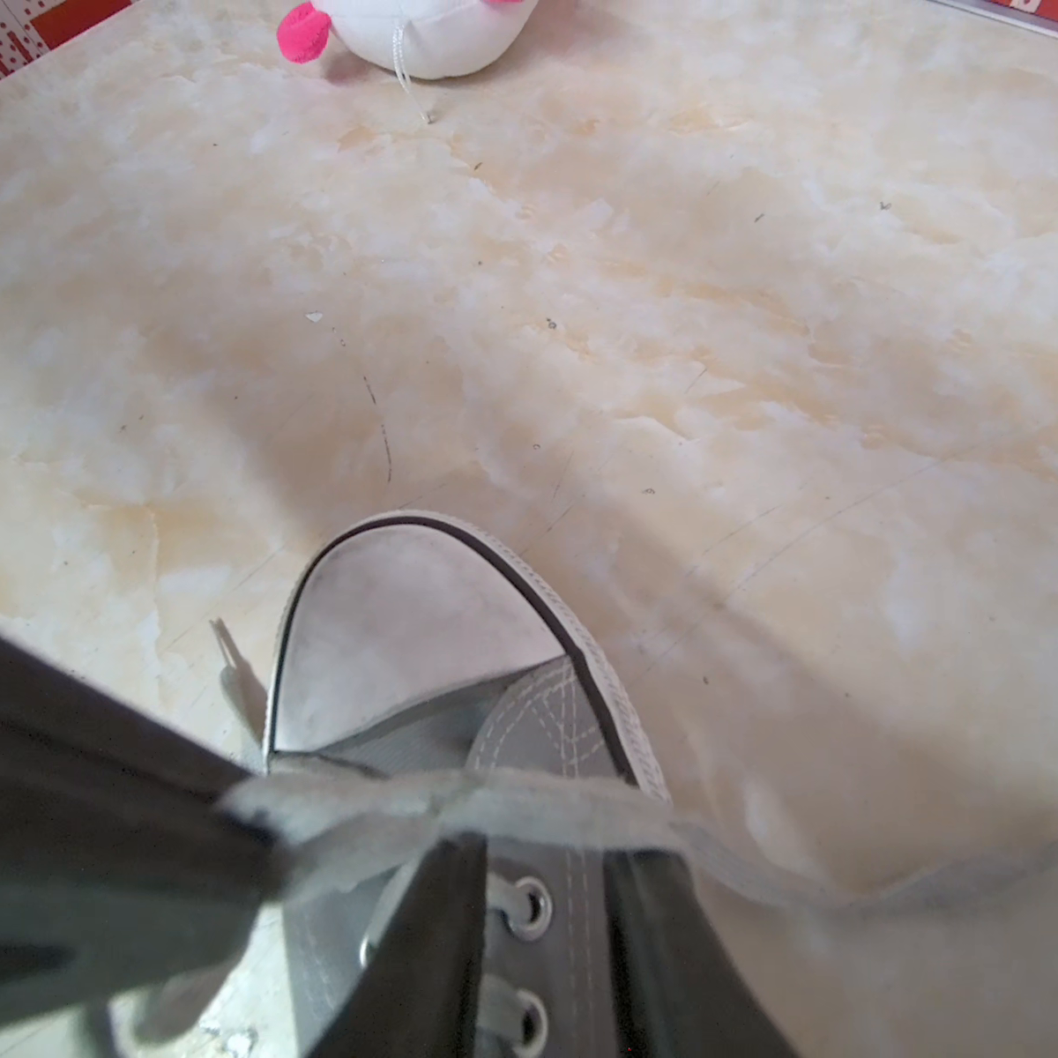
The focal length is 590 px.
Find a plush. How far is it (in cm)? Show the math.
Location: (423, 38)
Edge pixels: (279, 43), (510, 43)
Size in pixels = 510 − 279 = 231 px
Real size ≈ 11.6 cm
Depth = focal length × real size / size in pixels = 590 × 11.6 / 231 = 29.6 cm
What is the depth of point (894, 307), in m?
0.213
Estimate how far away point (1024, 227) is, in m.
0.222
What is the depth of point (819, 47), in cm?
28.3
